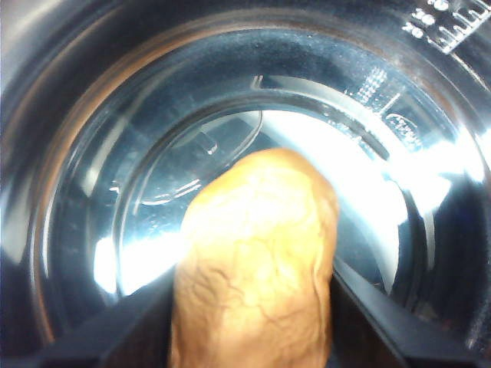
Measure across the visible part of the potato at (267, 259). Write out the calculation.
True span ≈ 4.0 cm
Opposite edges: (186, 255), (332, 263)
Span in pixels = √((332 - 186)² + (263 - 255)²) = 146 px
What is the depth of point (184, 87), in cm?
15.5
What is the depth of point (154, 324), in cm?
9.0
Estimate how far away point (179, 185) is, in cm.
16.7
